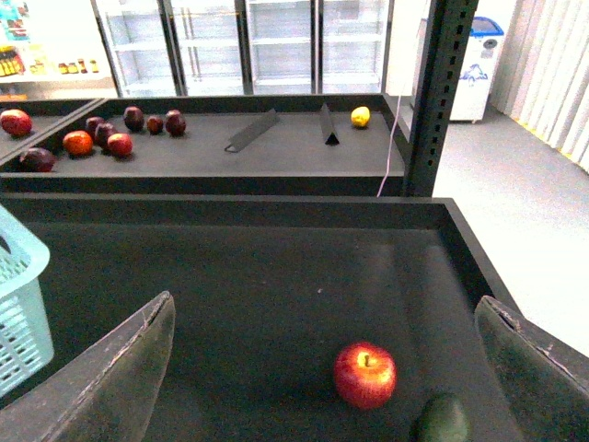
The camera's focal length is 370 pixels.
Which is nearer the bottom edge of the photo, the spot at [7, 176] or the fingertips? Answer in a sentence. The fingertips are nearer the bottom of the photo than the spot at [7, 176].
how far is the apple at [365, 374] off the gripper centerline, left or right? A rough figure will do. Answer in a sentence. Compared with the fingertips, the apple at [365, 374] sits off to the side by 0.08m to the right.
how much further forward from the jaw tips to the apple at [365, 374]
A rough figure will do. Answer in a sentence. Looking down the gripper's axis, the fingertips are behind the apple at [365, 374] by 0.23m.
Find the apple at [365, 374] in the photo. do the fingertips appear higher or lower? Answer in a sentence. In the photo, the fingertips appear higher than the apple at [365, 374].
